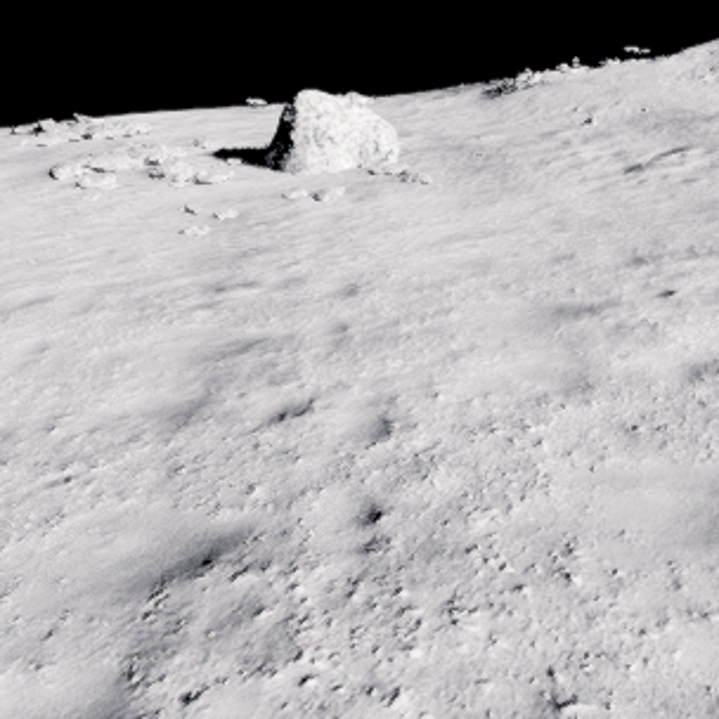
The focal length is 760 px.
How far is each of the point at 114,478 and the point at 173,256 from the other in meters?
7.15

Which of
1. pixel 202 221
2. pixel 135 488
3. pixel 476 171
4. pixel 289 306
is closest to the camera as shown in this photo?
pixel 135 488

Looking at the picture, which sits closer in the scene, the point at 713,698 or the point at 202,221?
the point at 713,698

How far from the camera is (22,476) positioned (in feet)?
24.2

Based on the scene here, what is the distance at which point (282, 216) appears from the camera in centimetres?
1570

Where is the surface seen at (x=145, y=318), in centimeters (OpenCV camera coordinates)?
(-320, -64, 1094)

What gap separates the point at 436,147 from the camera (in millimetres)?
21882

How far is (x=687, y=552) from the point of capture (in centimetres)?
572

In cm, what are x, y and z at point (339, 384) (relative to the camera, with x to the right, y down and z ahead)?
(-28, 22, 868)

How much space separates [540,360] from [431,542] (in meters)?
3.40

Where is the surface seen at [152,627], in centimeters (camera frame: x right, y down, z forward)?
(-144, 177, 538)

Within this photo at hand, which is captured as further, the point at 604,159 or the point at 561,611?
the point at 604,159

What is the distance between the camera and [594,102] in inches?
1066

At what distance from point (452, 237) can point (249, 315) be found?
459cm

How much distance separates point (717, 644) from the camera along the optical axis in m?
4.95

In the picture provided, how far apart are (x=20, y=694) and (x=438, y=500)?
333cm

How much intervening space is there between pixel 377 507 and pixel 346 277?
19.9 feet

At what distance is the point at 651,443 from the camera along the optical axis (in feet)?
23.3

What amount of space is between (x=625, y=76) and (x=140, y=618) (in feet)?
96.9

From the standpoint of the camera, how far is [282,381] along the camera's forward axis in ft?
29.1

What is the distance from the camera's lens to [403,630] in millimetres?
5230

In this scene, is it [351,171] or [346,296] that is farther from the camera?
[351,171]

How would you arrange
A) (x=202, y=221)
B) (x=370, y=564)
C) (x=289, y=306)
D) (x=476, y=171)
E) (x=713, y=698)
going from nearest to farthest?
1. (x=713, y=698)
2. (x=370, y=564)
3. (x=289, y=306)
4. (x=202, y=221)
5. (x=476, y=171)
